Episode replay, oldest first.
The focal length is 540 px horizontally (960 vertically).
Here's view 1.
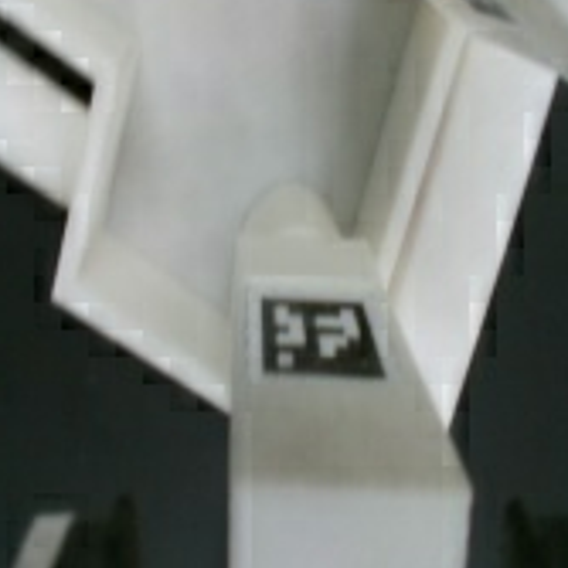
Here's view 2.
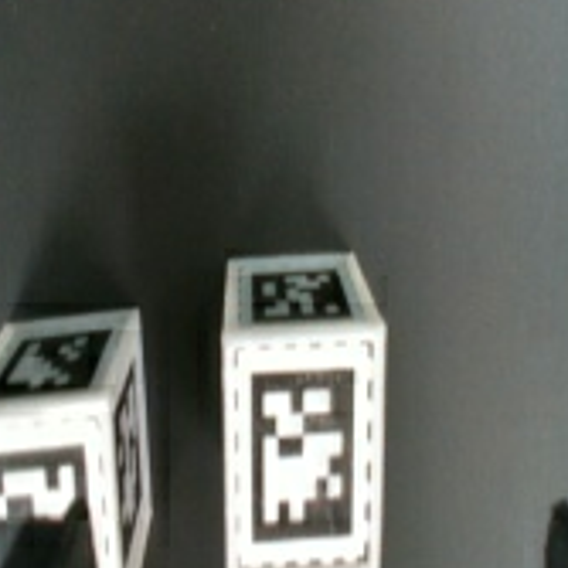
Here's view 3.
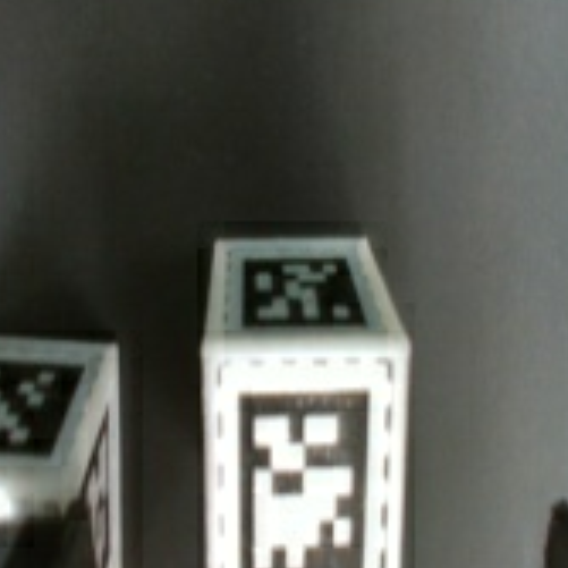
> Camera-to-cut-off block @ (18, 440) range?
8.0 cm
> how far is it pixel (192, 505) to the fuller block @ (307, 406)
4.6 cm
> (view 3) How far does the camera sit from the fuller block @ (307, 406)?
8.0 cm
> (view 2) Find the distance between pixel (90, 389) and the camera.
10.1 cm
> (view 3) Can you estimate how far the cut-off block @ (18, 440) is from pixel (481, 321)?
8.7 cm
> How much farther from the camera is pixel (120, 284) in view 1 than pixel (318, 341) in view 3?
5.6 cm
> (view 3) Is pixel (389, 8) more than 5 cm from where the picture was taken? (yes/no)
yes
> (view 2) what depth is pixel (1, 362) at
11.1 cm
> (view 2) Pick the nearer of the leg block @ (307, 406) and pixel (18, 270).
the leg block @ (307, 406)
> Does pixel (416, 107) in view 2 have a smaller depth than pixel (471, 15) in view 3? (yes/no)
no
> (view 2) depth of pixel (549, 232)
13.1 cm
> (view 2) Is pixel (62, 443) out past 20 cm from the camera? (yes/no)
no
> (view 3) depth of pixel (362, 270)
9.6 cm
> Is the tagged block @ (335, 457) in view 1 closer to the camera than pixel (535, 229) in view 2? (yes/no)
yes
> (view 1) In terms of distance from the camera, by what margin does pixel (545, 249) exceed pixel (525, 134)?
4.1 cm
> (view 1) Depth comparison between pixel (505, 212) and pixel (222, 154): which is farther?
pixel (222, 154)
